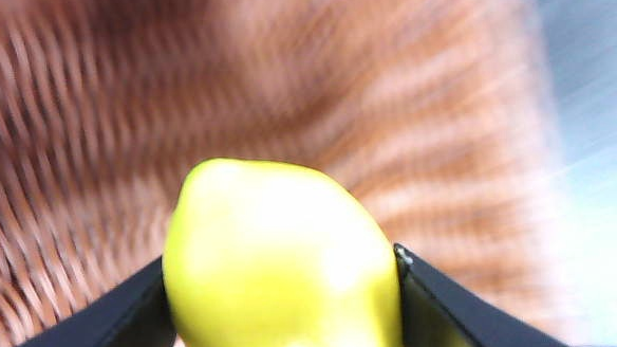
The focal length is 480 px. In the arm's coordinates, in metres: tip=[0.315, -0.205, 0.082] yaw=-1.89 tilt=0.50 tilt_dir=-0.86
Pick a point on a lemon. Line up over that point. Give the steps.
Lemon: at (284, 285)
Spot straight below the gripper: (286, 261)
Error right in the image ≈ -0.011 m
Error up in the image ≈ 0.001 m
Image right, in the arm's axes = (cos(yaw), sin(yaw)) = (cos(-1.89), sin(-1.89)) = (-0.314, -0.949)
Image up, in the arm's axes = (-sin(yaw), cos(yaw)) = (0.949, -0.314)
Move = error right · image right + error up · image up = -0.011 · (-0.314, -0.949) + 0.001 · (0.949, -0.314) = (0.004, 0.010) m
New position = tip + move = (0.315, -0.205) + (0.004, 0.010) = (0.319, -0.195) m
Distance to move = √(0.004² + 0.010²) = 0.011 m
Lined up before the move (within 0.02 m)? 0.011 < 0.02, so yes
